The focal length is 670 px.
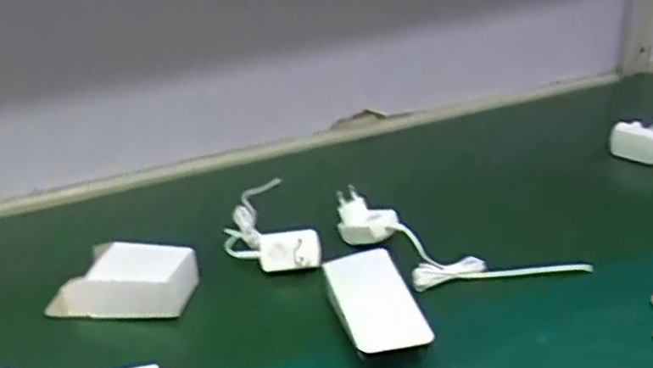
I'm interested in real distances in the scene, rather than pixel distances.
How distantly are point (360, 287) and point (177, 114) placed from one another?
520 mm

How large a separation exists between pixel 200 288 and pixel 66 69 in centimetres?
47.4

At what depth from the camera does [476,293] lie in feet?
2.116

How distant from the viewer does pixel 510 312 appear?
24.59 inches

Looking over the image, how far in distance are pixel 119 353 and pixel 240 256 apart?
156 mm

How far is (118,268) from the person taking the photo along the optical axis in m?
0.687

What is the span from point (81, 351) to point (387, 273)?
0.991 feet

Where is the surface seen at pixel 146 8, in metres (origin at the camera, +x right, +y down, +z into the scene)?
(-0.235, -0.229, 0.869)

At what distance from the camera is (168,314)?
2.139ft

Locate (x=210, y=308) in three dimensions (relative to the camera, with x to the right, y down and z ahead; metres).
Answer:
(-0.116, 0.125, 0.670)

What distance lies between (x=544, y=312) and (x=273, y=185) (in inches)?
15.91

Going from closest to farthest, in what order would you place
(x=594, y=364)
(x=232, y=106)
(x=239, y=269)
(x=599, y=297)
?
1. (x=594, y=364)
2. (x=599, y=297)
3. (x=239, y=269)
4. (x=232, y=106)

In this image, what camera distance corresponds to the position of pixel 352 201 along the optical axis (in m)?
0.749

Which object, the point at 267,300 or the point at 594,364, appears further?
the point at 267,300

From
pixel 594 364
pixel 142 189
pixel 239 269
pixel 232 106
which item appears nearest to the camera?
pixel 594 364

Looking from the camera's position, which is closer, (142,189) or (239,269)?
(239,269)

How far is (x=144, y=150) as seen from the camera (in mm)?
1046

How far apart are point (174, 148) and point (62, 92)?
0.602ft

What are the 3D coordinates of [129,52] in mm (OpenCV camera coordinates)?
(-275, -182, 930)

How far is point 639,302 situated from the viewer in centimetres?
63.9

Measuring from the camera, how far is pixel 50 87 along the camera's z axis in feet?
3.282

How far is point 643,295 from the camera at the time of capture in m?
0.649

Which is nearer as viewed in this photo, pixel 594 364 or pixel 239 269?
pixel 594 364
